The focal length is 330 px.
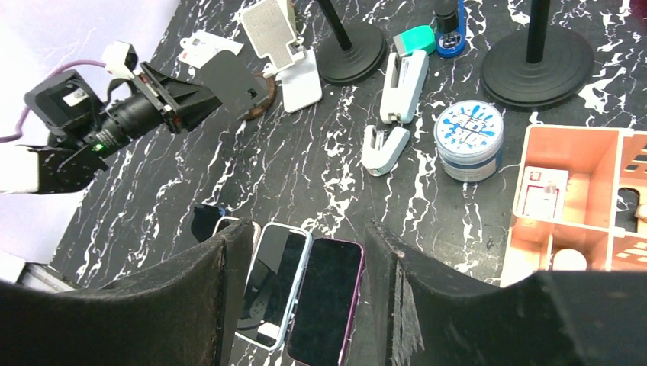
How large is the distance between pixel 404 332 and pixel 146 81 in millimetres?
539

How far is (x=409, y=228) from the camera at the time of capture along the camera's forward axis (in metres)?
0.39

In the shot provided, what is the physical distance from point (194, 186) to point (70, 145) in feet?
0.60

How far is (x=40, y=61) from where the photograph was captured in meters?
0.67

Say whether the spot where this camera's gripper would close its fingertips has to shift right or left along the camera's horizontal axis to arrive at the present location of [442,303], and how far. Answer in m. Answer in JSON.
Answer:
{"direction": "right", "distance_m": 0.027}

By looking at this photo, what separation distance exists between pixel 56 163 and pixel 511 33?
0.59 m

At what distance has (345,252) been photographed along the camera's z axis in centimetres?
39.8

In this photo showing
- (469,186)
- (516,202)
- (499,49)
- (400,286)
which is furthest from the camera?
(499,49)

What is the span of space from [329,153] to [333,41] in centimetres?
19.1

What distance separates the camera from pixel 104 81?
770 millimetres

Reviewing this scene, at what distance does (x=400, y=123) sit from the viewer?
0.44 m

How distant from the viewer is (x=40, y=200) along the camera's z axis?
698 mm

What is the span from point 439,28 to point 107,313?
46.2 centimetres

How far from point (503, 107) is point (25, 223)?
0.90 metres

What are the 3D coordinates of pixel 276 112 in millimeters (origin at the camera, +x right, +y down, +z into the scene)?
(-79, -122, 548)

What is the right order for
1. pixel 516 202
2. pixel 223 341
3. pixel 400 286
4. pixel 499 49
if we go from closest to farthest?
pixel 400 286
pixel 223 341
pixel 516 202
pixel 499 49

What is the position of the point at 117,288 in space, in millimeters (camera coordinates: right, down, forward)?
(-43, 21, 68)

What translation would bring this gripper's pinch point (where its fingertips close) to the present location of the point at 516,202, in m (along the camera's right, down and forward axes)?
(0.165, -0.004, 0.119)

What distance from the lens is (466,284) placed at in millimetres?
73

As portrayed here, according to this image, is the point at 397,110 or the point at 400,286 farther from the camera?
the point at 397,110

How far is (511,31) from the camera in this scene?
419mm

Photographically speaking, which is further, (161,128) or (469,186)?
(161,128)

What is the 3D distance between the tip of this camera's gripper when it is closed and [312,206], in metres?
0.30

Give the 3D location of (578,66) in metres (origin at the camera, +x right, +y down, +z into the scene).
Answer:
(0.274, -0.129, 0.351)

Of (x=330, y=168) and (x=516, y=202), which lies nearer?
(x=516, y=202)

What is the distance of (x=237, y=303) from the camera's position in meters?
0.12

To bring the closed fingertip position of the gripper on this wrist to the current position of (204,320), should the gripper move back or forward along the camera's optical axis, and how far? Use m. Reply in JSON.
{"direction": "back", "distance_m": 0.061}
